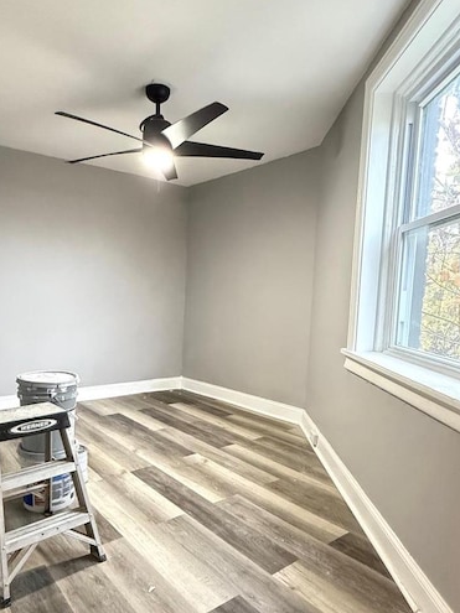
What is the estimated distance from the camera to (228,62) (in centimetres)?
252

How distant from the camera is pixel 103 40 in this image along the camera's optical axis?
89.3 inches

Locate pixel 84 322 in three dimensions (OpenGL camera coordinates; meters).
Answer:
(-1.63, -0.21, -4.34)

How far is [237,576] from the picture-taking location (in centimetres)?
164

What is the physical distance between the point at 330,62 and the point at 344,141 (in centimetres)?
66

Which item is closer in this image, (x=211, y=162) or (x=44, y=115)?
(x=44, y=115)

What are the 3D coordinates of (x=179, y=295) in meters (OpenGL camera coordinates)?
(-0.68, 0.10, -5.17)

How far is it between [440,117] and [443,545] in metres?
2.04

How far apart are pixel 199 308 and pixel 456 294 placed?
3371 millimetres

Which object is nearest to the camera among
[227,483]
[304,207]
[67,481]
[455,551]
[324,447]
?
[455,551]

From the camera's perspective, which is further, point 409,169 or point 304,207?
point 304,207

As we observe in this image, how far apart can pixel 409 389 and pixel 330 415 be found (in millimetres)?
1252

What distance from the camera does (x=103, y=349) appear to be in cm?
448

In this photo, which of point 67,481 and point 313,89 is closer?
point 67,481

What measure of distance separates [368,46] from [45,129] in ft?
8.15

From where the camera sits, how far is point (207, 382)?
486cm

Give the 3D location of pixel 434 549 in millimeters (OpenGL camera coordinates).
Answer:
(760, -925, -1500)

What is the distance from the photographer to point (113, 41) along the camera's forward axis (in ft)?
7.49

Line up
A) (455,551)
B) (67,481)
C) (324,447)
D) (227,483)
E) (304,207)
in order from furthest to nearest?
(304,207), (324,447), (227,483), (67,481), (455,551)

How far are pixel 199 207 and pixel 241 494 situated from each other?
3.58 m

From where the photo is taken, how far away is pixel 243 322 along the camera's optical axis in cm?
450

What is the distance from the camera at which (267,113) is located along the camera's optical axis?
3.21m

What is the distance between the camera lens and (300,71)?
8.66 feet
